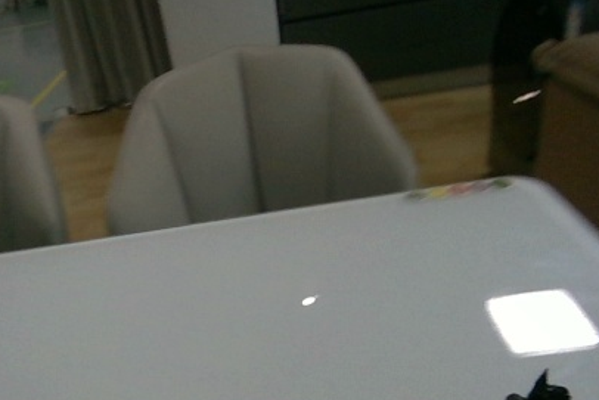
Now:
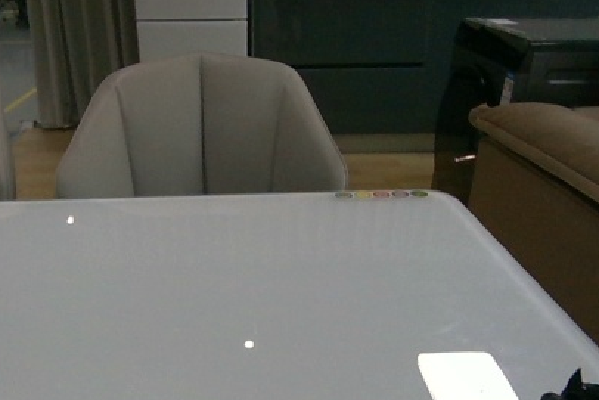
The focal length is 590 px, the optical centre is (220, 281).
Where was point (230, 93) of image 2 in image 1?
[276, 90]
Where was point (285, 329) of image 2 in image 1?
[376, 385]
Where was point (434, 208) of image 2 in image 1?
[518, 199]
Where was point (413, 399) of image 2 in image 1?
out of view
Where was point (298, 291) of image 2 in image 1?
[382, 331]
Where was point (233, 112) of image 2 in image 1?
[281, 110]
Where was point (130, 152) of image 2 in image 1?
[177, 168]
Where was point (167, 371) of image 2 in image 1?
out of view
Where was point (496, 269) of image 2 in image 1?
out of view
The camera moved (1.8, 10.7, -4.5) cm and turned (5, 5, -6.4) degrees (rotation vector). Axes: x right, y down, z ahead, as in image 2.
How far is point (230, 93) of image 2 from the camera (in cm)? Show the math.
Match in image 1: (276, 90)
Lens distortion: small
Without the rotation = (276, 90) rotated by (-5, -5, 6.4) degrees = (241, 151)
Disparity in y = 151 - 93 = 58 px
Pixels from centre = 151 - 281 = -130 px
Depth = (focal length · move down - pixels from centre · move ahead) / disparity = (590 · 10.7 - (-130) · (-4.5)) / 58 = (6313 - 585) / 58 = 5728 / 58 = 98.8 cm
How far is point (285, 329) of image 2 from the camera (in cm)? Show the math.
Match in image 1: (376, 385)
Lens distortion: small
Without the rotation = (376, 385) rotated by (-5, -5, 6.4) degrees = (309, 451)
Disparity in y = 451 - 329 = 122 px
Pixels from centre = 451 - 281 = 170 px
Depth = (focal length · move down - pixels from centre · move ahead) / disparity = (590 · 10.7 - 170 · (-4.5)) / 122 = (6313 - (-765)) / 122 = 7078 / 122 = 58.0 cm
